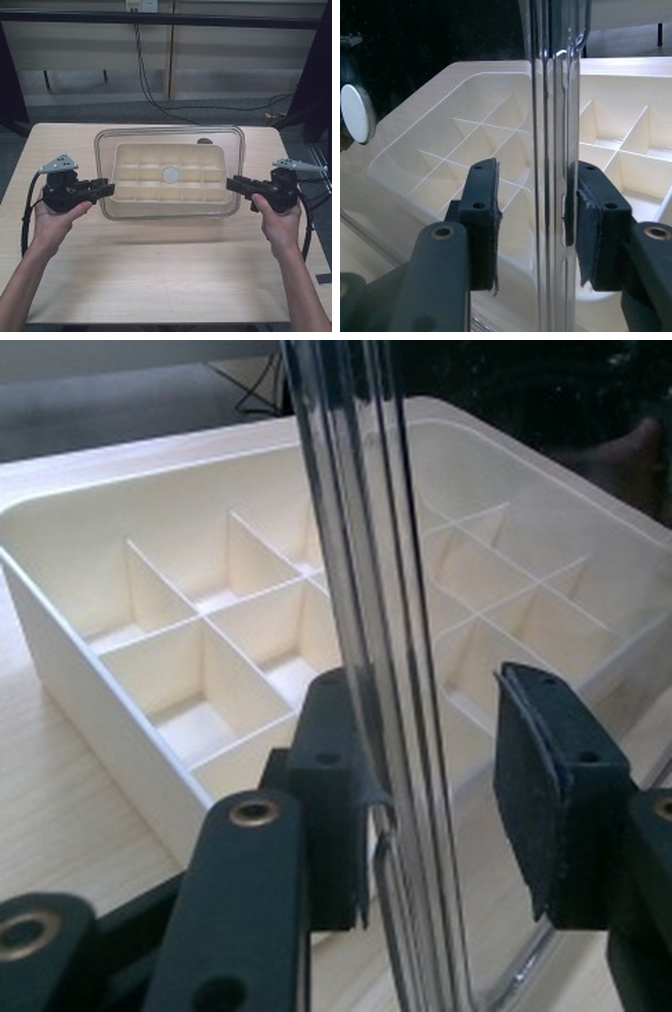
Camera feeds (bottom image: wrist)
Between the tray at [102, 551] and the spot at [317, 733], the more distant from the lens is the tray at [102, 551].
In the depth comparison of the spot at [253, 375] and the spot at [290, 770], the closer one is the spot at [290, 770].
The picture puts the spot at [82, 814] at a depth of 0.238 meters.
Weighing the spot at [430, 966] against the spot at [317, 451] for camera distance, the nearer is the spot at [317, 451].
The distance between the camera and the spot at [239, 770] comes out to 0.223 meters.
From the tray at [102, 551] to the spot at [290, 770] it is 0.236 meters.
